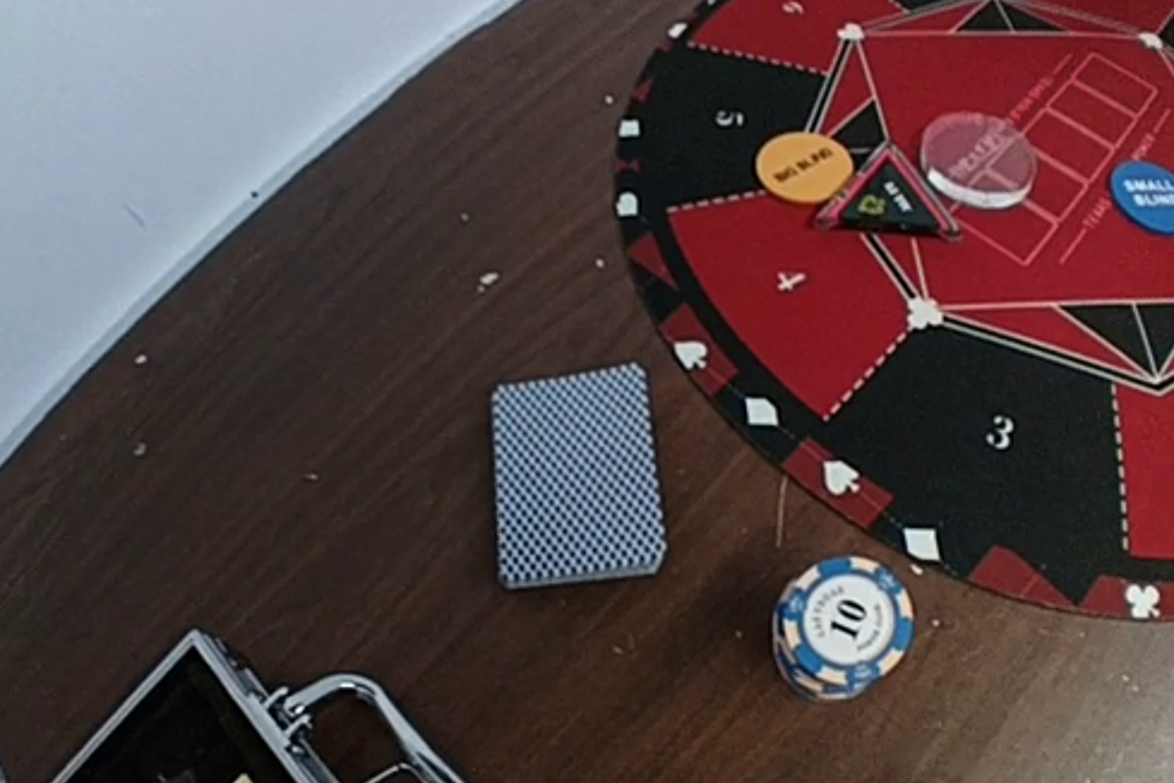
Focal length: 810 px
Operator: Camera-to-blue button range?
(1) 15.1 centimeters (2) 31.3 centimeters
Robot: 2
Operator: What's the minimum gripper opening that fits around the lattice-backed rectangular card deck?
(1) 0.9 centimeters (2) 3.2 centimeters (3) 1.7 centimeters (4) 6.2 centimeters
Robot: 4
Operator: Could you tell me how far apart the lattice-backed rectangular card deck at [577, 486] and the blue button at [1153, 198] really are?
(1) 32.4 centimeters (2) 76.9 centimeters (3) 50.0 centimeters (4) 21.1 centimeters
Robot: 1
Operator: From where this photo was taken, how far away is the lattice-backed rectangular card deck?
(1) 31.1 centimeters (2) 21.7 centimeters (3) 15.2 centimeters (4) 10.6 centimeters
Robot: 1
